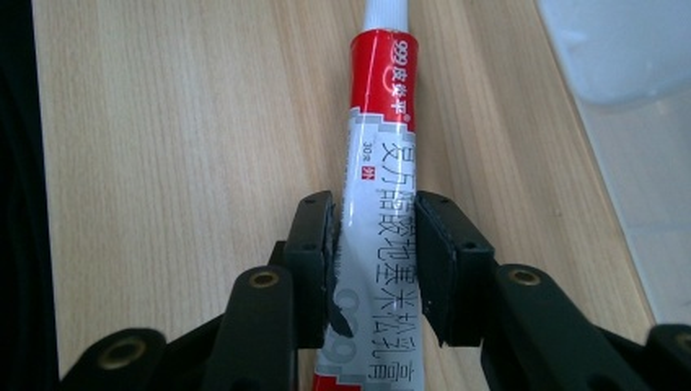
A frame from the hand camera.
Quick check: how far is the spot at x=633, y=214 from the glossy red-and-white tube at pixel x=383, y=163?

9.1 cm

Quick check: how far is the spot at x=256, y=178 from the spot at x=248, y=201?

0.8 cm

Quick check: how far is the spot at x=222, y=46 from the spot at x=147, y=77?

2.8 cm

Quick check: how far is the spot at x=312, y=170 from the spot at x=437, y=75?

5.5 cm

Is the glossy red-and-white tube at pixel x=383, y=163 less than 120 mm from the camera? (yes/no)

Yes

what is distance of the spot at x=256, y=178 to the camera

11.5 cm

